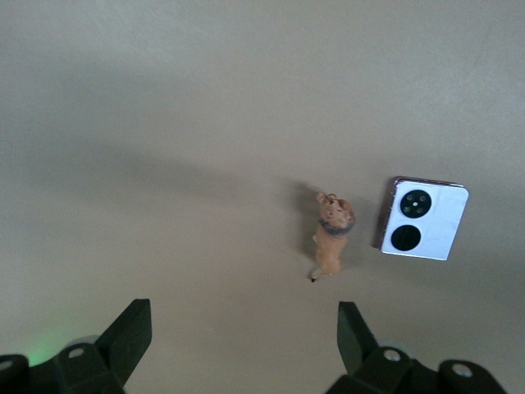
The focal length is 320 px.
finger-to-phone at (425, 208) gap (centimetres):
24.8
